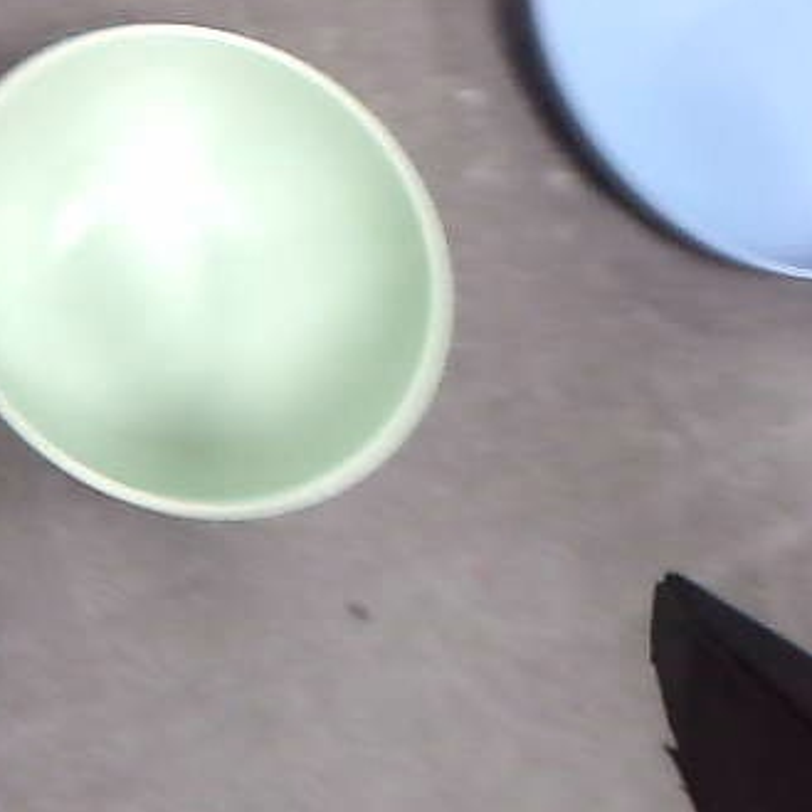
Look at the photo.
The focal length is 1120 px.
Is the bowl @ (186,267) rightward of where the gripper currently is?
nope
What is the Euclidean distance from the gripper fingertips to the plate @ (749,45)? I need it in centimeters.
around 40.7 cm
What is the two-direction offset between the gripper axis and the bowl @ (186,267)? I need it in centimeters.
4.3 cm to the left / 2.9 cm down
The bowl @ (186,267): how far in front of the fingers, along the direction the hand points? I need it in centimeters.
around 23.1 cm
